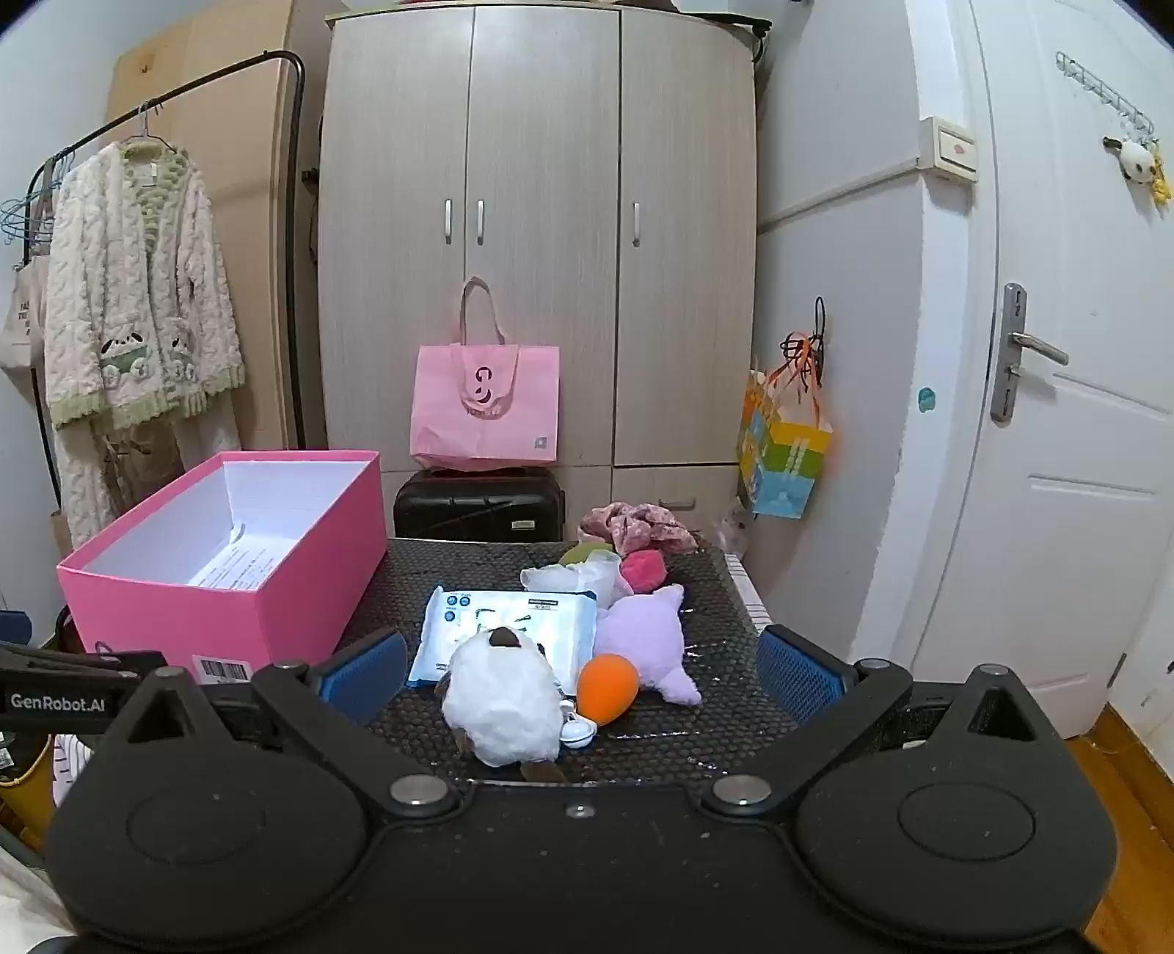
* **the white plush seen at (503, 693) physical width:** 6.9 centimeters.
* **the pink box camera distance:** 52.3 centimeters.
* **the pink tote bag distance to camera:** 114.7 centimeters.
